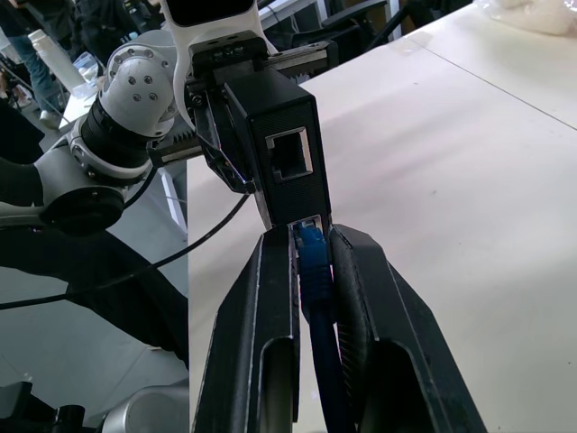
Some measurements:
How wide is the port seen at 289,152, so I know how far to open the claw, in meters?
0.012 m

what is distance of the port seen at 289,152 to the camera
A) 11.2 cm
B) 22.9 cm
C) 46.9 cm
A

